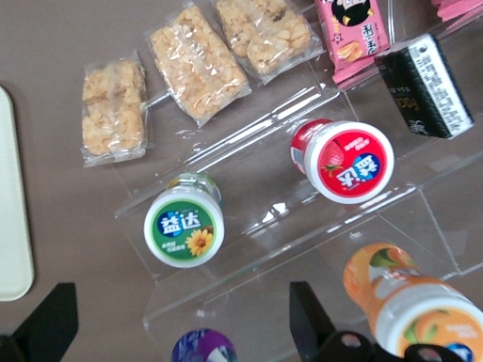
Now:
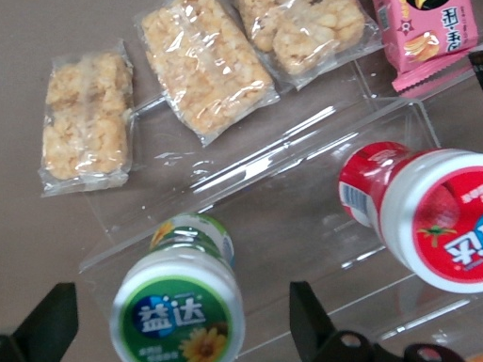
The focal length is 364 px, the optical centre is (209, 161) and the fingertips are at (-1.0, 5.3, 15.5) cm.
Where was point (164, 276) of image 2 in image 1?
[175, 200]
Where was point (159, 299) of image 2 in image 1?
[173, 213]
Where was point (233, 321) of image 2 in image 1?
[216, 224]
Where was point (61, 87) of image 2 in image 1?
[93, 88]
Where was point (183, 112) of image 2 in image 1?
[183, 103]
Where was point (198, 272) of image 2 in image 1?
[195, 197]
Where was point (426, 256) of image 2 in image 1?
[326, 182]
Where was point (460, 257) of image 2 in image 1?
[346, 182]
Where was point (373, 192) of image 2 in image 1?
[302, 149]
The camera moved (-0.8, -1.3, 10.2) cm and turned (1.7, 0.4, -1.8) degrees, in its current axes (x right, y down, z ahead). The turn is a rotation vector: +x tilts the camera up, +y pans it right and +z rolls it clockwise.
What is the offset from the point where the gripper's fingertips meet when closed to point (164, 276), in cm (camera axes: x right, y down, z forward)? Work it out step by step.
In image 1: (175, 200)
Lens distortion: small
Corrected for the turn = (175, 200) rotated by (-1.7, -0.4, 1.8) degrees = (171, 210)
Shift in y = 210 - 276 = -66 px
Pixels from centre = 210 - 161 = 49 px
Depth = (focal length * move down - pixels from centre * move ahead) / shift = (364 * (-1.3) - 49 * 10.2) / (-66) = (-473.2 - 499.8) / (-66) = -973 / (-66) = 14.7 cm
Right of the camera = (x - centre x) * depth / focal length = (164 - 209) * 14.7 / 364 = -1.8 cm
Down from the camera = (y - centre y) * depth / focal length = (276 - 161) * 14.7 / 364 = 4.6 cm
From the fingertips = (right, down, depth) - fingertips = (-1.8, 4.6, 14.7) - (-1.0, 5.3, 15.5) = (-0.8, -0.7, -0.8) cm
Between the fingers? yes
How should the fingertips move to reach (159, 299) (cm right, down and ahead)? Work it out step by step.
In image 1: (173, 213)
Lens distortion: small
Corrected for the turn = (173, 213) rotated by (-1.7, -0.4, 1.8) degrees = (168, 223)
Shift in y = 223 - 299 = -76 px
Pixels from centre = 223 - 161 = 62 px
Depth = (focal length * move down - pixels from centre * move ahead) / shift = (364 * (-1.3) - 62 * 10.2) / (-76) = (-473.2 - 632.4) / (-76) = -1105.6 / (-76) = 14.5 cm
Right of the camera = (x - centre x) * depth / focal length = (159 - 209) * 14.5 / 364 = -2.0 cm
Down from the camera = (y - centre y) * depth / focal length = (299 - 161) * 14.5 / 364 = 5.5 cm
From the fingertips = (right, down, depth) - fingertips = (-2.0, 5.5, 14.5) - (-1.0, 5.3, 15.5) = (-1.0, 0.2, -1.0) cm
Between the fingers? yes
